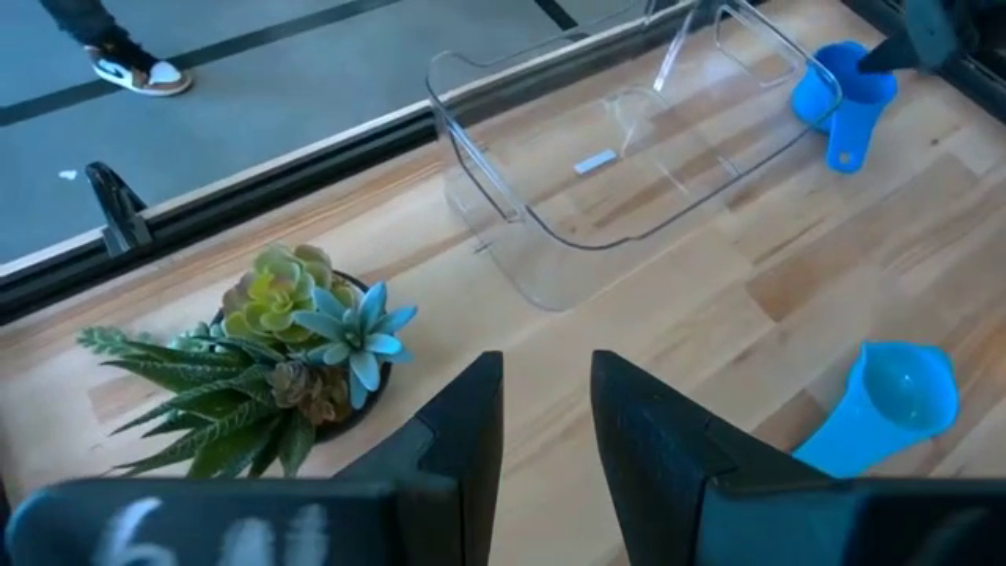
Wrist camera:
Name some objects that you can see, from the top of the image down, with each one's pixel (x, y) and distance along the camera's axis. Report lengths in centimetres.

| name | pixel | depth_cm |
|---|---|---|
| sneaker | [124, 63] | 150.6 |
| blue measuring cup | [849, 128] | 42.3 |
| clear plastic bin | [579, 159] | 43.3 |
| green succulent plant | [282, 282] | 26.7 |
| green succulent plant | [362, 335] | 24.9 |
| green succulent plant | [107, 340] | 31.6 |
| blue measuring cup | [898, 396] | 34.7 |
| green succulent plant | [241, 406] | 22.2 |

